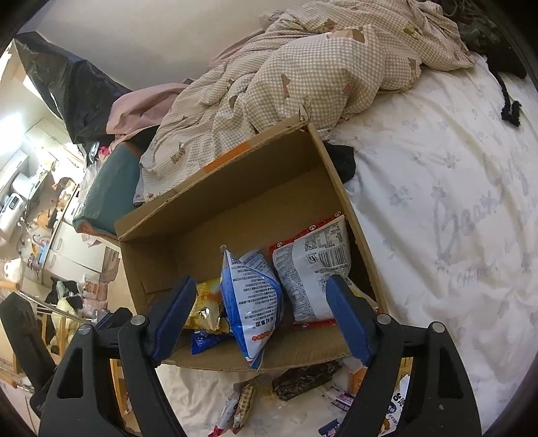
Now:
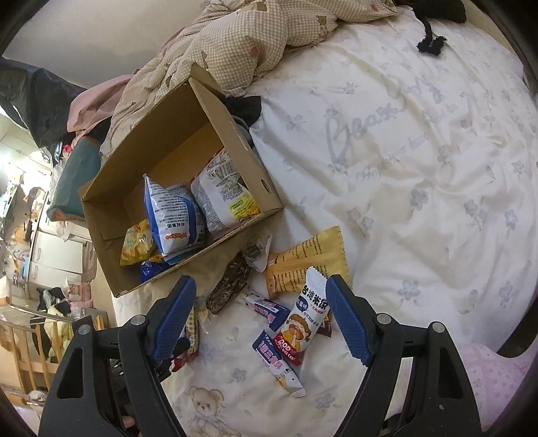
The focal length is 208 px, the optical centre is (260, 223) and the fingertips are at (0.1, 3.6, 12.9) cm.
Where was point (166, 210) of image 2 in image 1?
[254, 303]
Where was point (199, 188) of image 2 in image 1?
[291, 268]
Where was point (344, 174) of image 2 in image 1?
[446, 274]
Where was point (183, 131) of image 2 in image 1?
[269, 182]
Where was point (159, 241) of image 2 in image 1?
[242, 341]
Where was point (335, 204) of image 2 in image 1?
[437, 309]
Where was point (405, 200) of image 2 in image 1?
[494, 310]
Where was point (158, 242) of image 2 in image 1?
[240, 341]
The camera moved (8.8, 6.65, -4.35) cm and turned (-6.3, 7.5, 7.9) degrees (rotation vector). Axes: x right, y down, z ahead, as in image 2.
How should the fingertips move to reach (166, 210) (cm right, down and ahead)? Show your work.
Same point in image 1: (254, 303)
Lens distortion: too large to triangulate
Depth ≈ 21.9 cm
Right of the camera ≈ -10.7 cm
Down from the camera ≈ -1.5 cm
Offset = (right, down, depth) - fingertips = (-10.7, -1.5, 21.9) - (0.1, 3.6, 12.9) = (-10.8, -5.1, 9.0) cm
Would closing now pinch that exact spot? no
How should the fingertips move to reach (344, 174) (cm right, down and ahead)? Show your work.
Same point in image 1: (446, 274)
Lens distortion: too large to triangulate
Depth ≈ 22.1 cm
Right of the camera ≈ 9.7 cm
Down from the camera ≈ -5.6 cm
Offset = (right, down, depth) - fingertips = (9.7, -5.6, 22.1) - (0.1, 3.6, 12.9) = (9.6, -9.2, 9.2) cm
Would closing now pinch that exact spot? no
